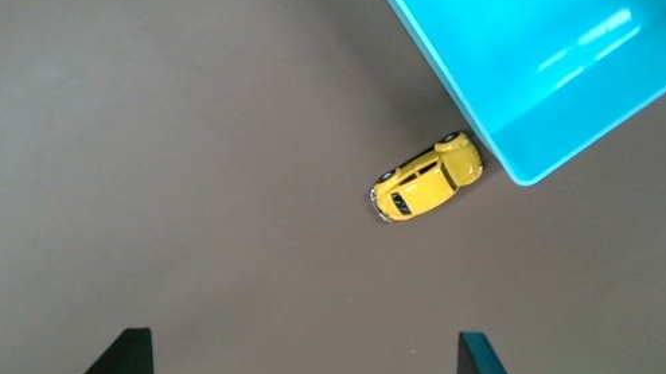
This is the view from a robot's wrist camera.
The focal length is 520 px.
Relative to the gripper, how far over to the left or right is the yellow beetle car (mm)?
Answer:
Right by 88 millimeters.
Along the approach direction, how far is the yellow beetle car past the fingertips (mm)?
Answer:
307 millimeters.
